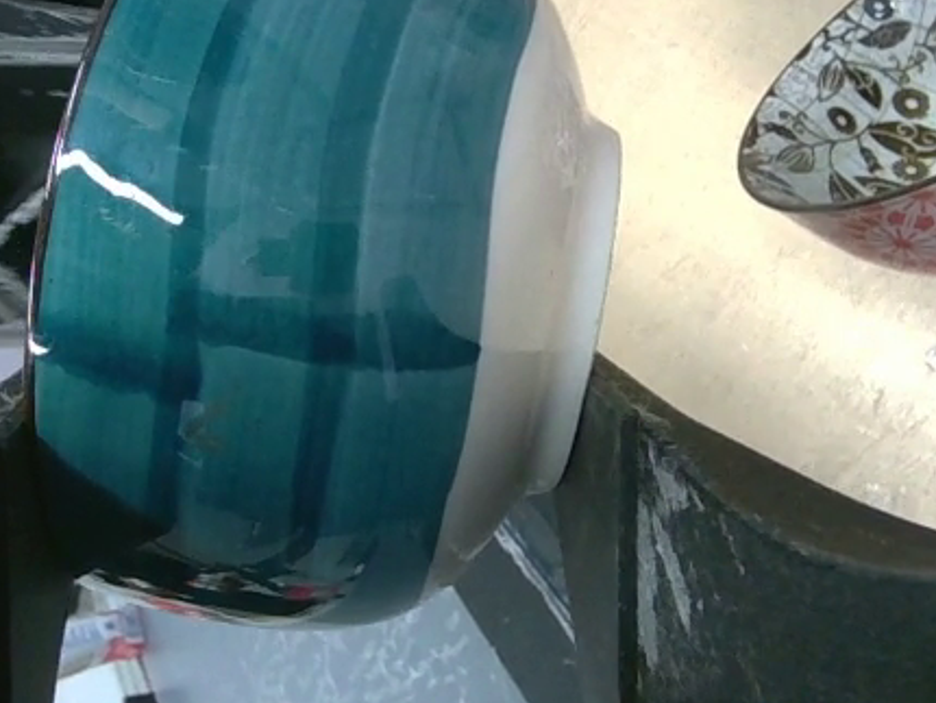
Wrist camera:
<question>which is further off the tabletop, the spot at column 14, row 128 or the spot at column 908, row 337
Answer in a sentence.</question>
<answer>The spot at column 14, row 128 is higher.</answer>
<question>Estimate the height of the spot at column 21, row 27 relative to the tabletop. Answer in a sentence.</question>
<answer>Its height is 9.6 inches.</answer>
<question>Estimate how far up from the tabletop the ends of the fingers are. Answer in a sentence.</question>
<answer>The tips are 7.9 inches up.</answer>
